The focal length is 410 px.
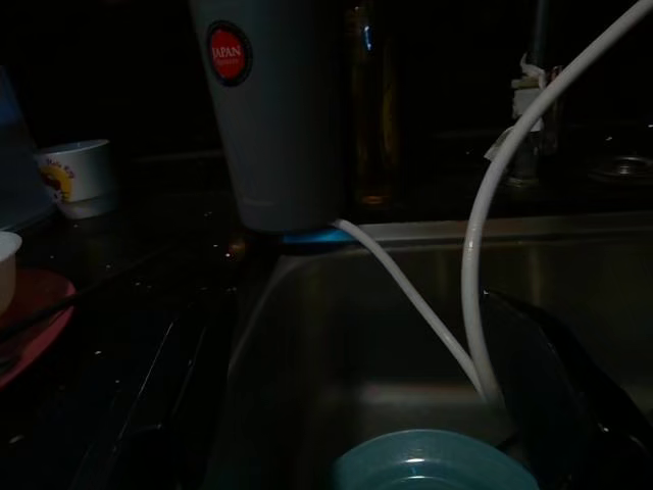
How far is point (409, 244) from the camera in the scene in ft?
1.391

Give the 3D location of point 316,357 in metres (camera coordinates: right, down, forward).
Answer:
(-0.010, 0.123, 0.423)

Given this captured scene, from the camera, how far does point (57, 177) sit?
1.587 feet

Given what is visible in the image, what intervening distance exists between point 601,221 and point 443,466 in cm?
27.9

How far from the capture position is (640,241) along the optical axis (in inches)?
15.24

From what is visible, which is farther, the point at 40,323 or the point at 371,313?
the point at 371,313

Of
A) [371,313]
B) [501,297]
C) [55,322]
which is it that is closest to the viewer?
[501,297]

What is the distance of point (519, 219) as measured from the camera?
0.415 meters

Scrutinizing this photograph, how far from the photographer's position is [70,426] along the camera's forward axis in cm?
20.0

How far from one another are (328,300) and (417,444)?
15.7 cm

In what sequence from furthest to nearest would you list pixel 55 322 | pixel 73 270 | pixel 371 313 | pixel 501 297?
pixel 371 313 → pixel 73 270 → pixel 55 322 → pixel 501 297

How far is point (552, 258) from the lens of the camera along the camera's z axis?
40.4cm

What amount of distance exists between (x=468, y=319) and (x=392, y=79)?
251mm

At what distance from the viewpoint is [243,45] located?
32.2cm

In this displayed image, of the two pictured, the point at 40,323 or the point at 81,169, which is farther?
the point at 81,169

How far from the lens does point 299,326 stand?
39.7 centimetres

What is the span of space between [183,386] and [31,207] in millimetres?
532

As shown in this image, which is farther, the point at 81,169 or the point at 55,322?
the point at 81,169

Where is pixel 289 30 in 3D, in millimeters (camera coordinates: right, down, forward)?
(-30, -164, 322)

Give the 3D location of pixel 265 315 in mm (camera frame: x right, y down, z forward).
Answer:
(-53, 67, 354)

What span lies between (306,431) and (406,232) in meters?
0.229

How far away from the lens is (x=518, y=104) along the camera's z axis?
0.402 meters

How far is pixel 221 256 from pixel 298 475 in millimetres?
216
